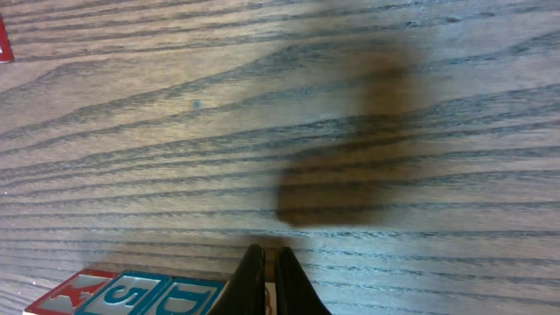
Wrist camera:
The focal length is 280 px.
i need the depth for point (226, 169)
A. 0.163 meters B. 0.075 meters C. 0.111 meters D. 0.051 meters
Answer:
C
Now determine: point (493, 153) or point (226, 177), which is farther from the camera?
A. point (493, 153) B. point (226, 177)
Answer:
B
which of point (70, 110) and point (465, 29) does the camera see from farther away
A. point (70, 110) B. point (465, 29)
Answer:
A
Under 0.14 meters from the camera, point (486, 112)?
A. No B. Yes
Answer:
B
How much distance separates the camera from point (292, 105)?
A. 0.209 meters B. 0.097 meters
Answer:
B
